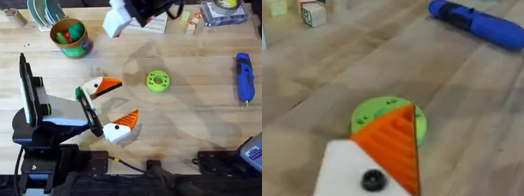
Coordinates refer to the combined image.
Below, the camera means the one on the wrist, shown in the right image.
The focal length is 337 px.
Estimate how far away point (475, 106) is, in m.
0.465
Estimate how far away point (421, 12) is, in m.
0.699
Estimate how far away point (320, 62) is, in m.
0.509
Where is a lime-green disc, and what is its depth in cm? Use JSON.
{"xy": [372, 108], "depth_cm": 40.7}
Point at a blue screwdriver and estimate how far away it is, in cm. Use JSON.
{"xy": [480, 23], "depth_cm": 61.1}
